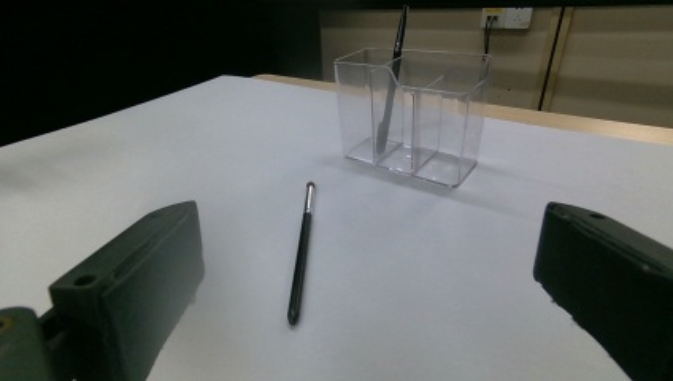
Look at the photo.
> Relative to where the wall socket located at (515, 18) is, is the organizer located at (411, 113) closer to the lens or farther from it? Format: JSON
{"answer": "closer"}
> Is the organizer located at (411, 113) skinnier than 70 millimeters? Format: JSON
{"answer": false}
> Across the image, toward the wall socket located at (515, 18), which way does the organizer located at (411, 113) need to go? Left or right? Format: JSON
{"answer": "right"}
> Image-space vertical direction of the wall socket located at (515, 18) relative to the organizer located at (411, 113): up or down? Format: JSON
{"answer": "up"}
